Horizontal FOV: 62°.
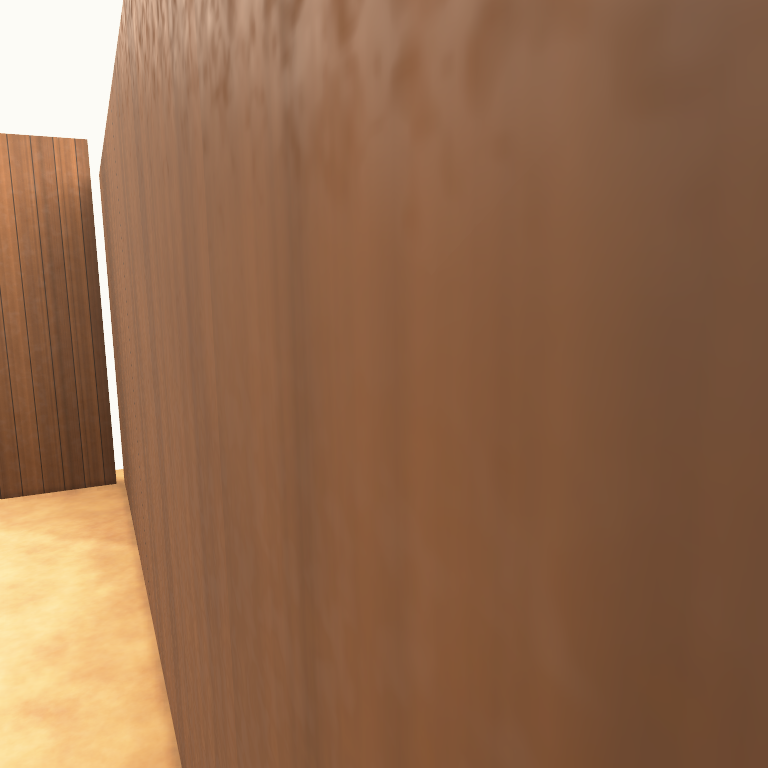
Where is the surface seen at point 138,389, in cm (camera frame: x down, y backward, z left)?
(1.9, -216.3, 83.5)

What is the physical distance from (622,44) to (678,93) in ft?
0.086

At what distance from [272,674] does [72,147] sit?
4.086 m

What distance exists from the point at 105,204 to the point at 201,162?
306.0cm

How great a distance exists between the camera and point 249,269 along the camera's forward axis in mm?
580

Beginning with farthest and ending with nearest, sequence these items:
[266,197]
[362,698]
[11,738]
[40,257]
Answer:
[40,257], [11,738], [266,197], [362,698]

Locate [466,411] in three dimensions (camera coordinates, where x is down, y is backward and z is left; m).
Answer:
(0.011, -0.260, -0.034)

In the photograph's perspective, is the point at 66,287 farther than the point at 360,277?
Yes

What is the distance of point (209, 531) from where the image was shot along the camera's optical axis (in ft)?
3.072

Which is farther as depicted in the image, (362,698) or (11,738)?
(11,738)

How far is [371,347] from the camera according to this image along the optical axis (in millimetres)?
343

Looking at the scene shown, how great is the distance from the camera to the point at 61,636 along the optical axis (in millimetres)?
2440

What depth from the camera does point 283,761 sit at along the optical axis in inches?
24.26

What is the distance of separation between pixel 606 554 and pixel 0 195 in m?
4.411

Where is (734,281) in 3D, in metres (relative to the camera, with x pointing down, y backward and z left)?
(-0.024, -0.148, -0.082)

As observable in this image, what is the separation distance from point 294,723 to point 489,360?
46.3cm

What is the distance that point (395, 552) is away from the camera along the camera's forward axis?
336mm

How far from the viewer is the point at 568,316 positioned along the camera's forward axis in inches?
7.89

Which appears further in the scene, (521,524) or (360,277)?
(360,277)

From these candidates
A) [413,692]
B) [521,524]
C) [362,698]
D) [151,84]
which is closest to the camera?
[521,524]

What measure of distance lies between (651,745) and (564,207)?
0.161m

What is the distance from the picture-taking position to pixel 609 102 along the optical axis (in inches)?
7.01

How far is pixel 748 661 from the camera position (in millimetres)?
153
